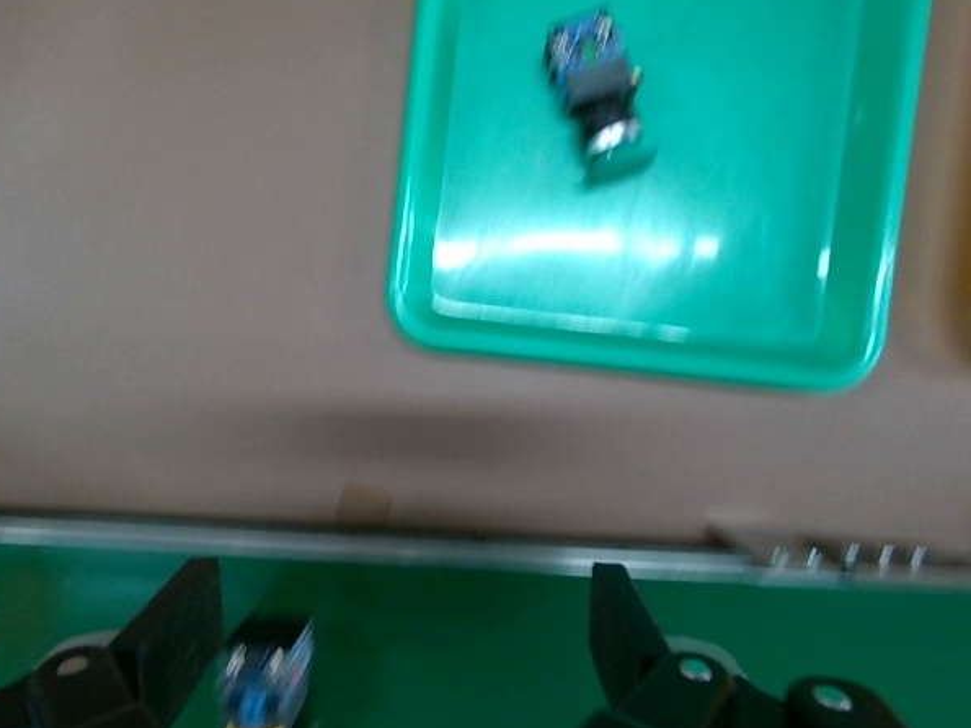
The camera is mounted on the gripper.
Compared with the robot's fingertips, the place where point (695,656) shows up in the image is lower.
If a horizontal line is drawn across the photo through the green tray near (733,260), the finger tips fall below it.
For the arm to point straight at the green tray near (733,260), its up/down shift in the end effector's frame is 8.6cm up.
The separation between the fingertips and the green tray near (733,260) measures 26.2cm.
